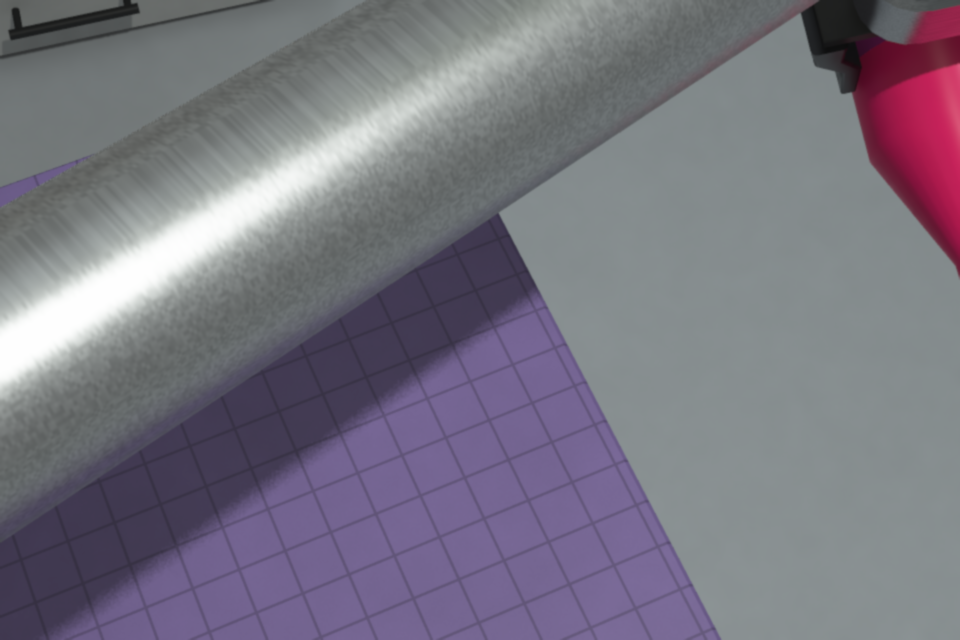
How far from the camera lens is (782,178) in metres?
1.814

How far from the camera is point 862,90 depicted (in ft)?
2.361

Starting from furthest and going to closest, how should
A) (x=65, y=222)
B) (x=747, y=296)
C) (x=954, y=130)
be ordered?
(x=747, y=296), (x=954, y=130), (x=65, y=222)

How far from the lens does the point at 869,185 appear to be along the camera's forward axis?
5.938 ft

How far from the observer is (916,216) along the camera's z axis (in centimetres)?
71.9

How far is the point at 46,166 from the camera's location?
1.825 m

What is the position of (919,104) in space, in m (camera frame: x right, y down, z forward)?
(0.169, -0.083, 0.694)

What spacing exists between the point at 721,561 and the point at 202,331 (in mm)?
1333

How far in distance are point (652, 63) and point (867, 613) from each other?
4.218 ft

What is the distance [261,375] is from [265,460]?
0.130 feet

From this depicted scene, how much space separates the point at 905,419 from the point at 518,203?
43.2cm

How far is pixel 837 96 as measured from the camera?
186.1cm

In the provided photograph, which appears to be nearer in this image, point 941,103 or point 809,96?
point 941,103

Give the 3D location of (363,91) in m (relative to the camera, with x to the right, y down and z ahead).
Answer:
(-0.023, -0.045, 0.354)

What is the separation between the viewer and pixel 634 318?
1740mm

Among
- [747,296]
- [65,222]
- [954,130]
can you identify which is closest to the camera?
[65,222]

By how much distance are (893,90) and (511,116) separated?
1.218ft

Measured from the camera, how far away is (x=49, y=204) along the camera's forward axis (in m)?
0.333

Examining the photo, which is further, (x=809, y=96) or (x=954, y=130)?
(x=809, y=96)

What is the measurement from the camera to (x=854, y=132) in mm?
1840

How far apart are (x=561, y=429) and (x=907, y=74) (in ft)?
0.661

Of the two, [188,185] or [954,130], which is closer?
[188,185]

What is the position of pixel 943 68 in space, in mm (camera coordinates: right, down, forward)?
(178, -96, 692)
